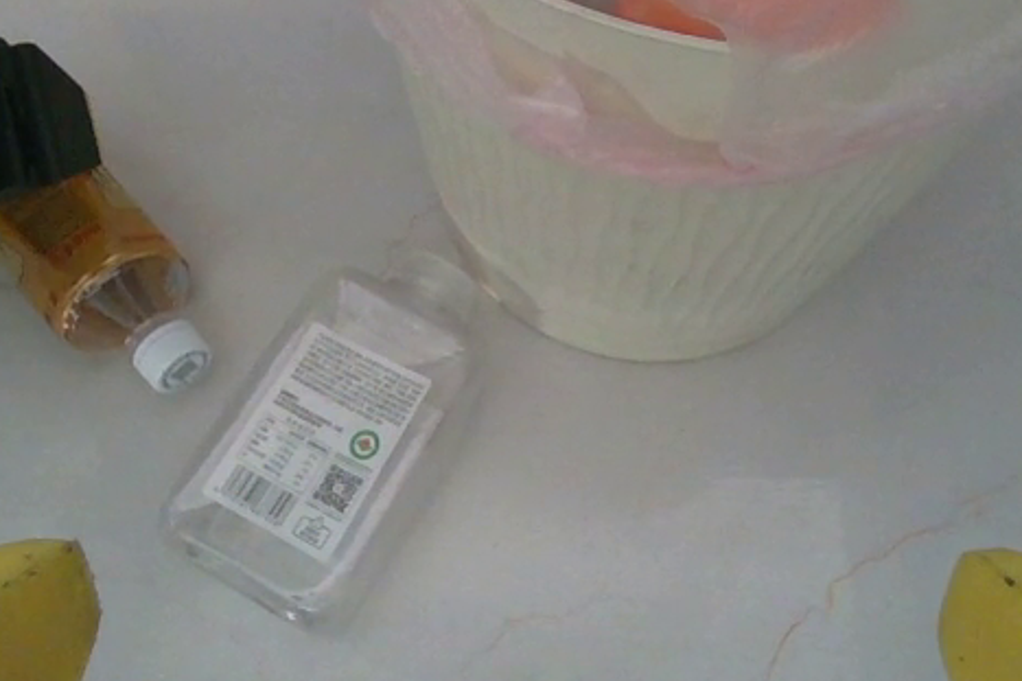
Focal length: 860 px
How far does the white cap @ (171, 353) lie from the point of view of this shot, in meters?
~0.392 m
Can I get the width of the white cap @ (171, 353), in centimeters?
~3.1 cm
